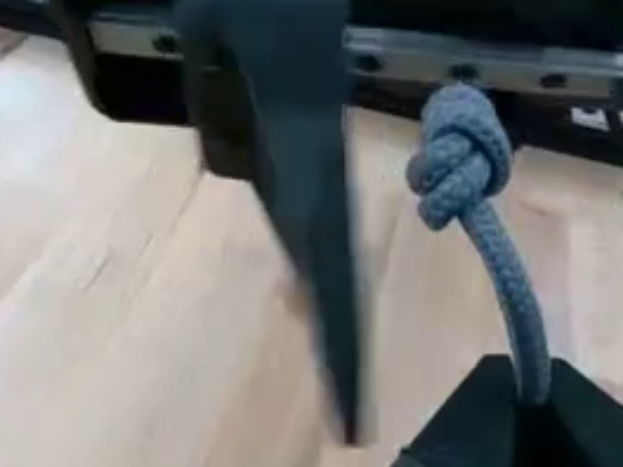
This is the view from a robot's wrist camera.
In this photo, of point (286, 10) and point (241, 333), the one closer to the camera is point (286, 10).
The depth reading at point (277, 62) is 5.6 in.
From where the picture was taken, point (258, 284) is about 12.6 in away.
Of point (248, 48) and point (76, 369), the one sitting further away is point (76, 369).
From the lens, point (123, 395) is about 10.9 in away.
